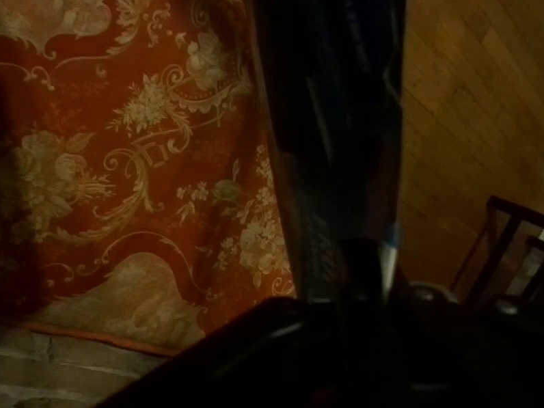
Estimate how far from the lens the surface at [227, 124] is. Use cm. Looks like 59 centimetres.
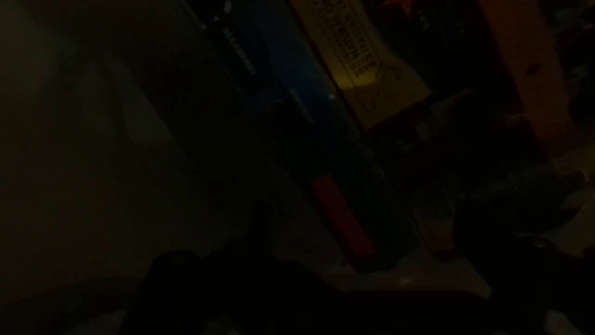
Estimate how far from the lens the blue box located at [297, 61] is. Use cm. Looks like 14 centimetres.
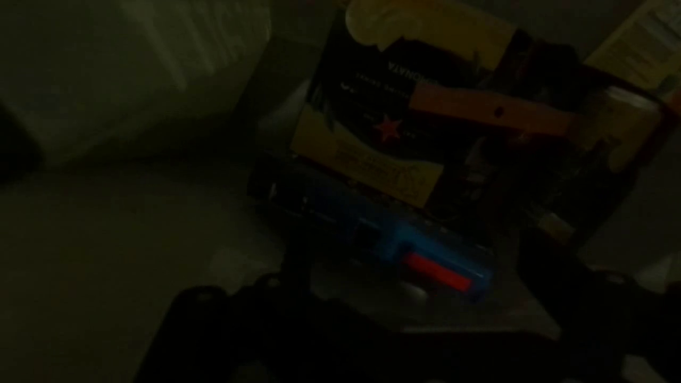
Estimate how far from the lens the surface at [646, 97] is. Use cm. Looks like 28 centimetres.
